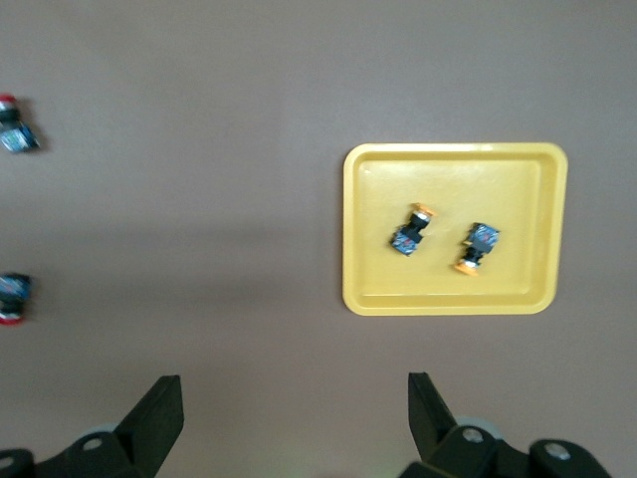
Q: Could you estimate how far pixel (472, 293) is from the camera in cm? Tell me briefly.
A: From the lens, pixel (472, 293) is about 63.0 centimetres away.
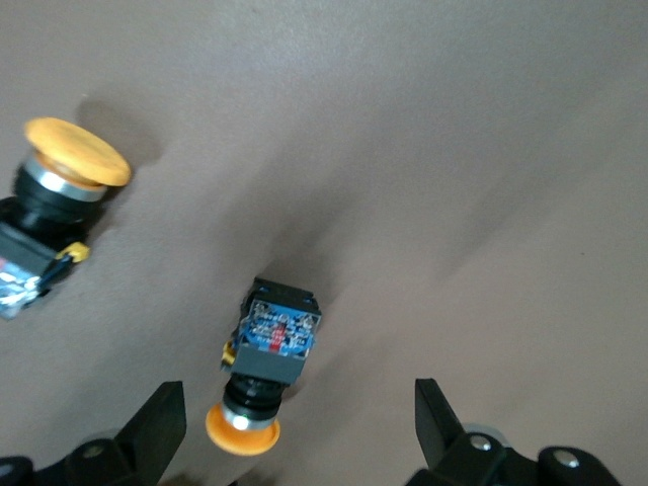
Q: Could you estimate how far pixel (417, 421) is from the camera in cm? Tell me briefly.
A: From the lens, pixel (417, 421) is about 14.4 centimetres away.
